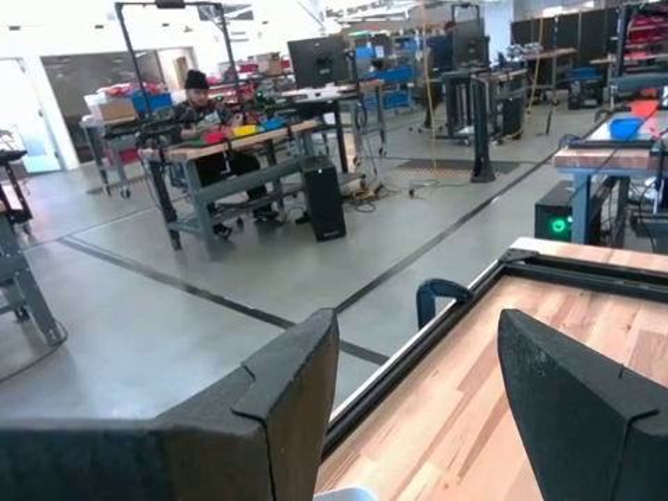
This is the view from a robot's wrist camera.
Question: Ranking point <546, 352> and point <130, 149> by distance from the camera, which comes out farther?
Answer: Point <130, 149>

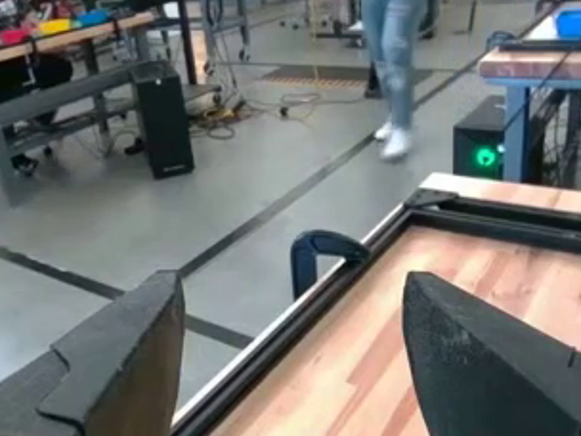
Question: Ranking point <73, 29> and point <509, 417> by distance from the camera, which comes out farther?
Answer: Point <73, 29>

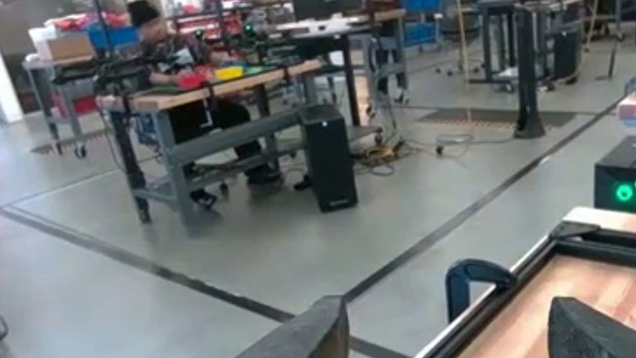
Question: Ranking point <612, 172> and point <484, 159> by distance from the camera, which comes out farther?
Answer: Point <484, 159>

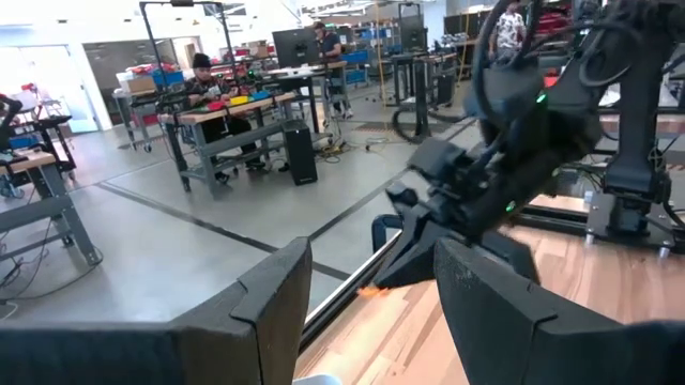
Question: Ranking point <236, 262> and point <153, 93> by distance from the camera, which comes out farther?
Answer: Point <153, 93>

